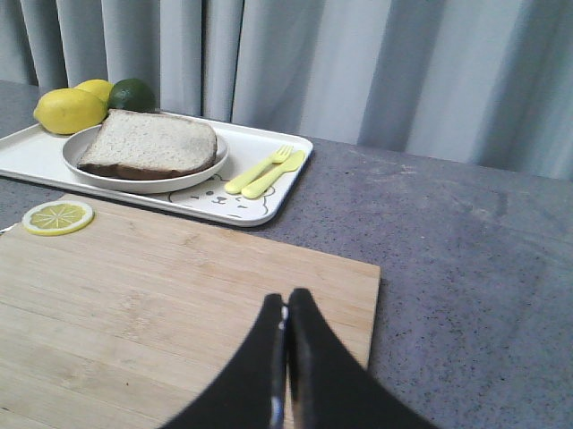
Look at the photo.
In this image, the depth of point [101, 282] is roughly 34.6 cm.
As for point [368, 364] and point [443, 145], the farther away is point [443, 145].
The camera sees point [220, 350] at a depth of 29.8 cm.
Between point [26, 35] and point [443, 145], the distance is 76.2 cm.
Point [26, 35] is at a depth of 80.8 cm.
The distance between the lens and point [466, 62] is 65.1 cm.
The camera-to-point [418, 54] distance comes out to 67.7 cm.
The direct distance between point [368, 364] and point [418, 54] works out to 51.7 cm.
